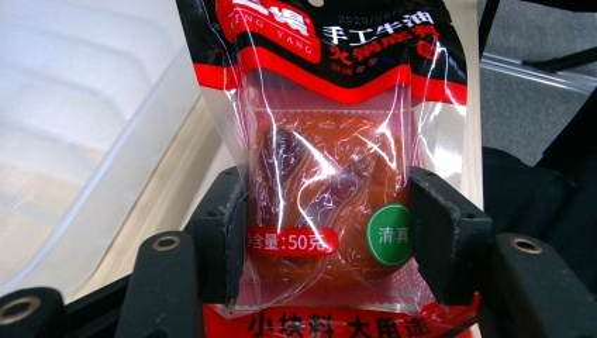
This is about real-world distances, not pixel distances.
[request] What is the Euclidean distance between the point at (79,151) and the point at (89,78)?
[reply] I get 6.3 cm.
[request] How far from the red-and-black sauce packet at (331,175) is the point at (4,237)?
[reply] About 18.7 cm apart.
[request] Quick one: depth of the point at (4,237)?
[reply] 16.3 cm or so.
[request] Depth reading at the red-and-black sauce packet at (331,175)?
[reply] I'd say 8.6 cm.
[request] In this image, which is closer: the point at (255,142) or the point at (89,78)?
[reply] I'd say the point at (255,142).
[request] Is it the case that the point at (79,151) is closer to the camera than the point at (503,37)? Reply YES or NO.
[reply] YES
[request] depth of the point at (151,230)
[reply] The point at (151,230) sits about 16.9 cm away.
